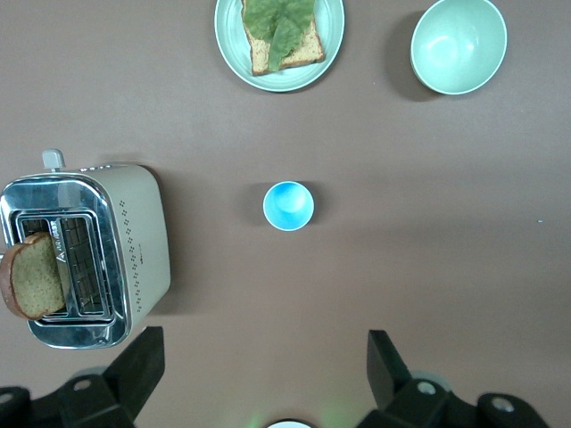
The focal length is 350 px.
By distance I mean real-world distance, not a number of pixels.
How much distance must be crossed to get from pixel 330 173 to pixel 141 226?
12.47 inches

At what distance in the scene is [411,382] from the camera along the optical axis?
0.110 meters

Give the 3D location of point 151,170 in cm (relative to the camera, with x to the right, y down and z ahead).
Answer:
(-24.2, -8.3, 60.8)

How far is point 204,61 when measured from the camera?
563mm

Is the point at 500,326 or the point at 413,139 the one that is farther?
the point at 500,326

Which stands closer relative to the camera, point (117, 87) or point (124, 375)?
point (124, 375)

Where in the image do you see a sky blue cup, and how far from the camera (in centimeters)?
[288,205], 60.5 centimeters

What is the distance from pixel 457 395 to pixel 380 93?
602mm

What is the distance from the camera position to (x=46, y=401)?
105 millimetres

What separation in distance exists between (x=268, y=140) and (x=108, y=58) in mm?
296

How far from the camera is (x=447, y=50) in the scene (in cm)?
53.6

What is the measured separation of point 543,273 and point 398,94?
1.374ft

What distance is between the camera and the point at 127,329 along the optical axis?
19.11 inches

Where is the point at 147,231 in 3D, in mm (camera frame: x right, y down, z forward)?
(-220, 21, 540)

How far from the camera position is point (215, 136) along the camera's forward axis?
59.0 cm

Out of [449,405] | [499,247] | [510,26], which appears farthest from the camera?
[499,247]

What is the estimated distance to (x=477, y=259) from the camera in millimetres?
620

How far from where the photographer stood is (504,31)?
490 mm
